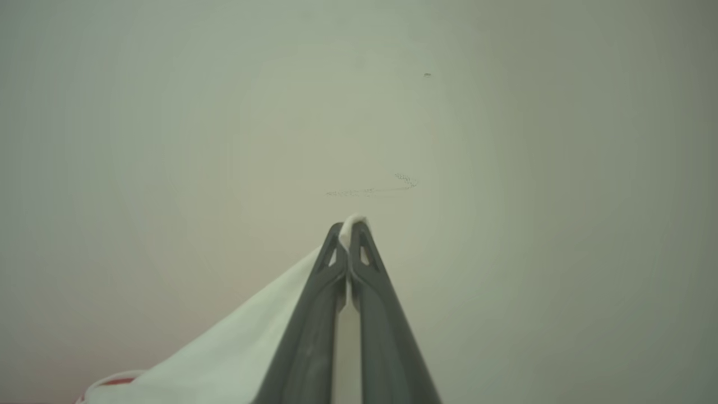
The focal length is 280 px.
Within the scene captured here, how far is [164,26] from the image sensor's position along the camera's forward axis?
28.0 cm

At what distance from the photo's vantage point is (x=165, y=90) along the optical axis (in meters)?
0.285
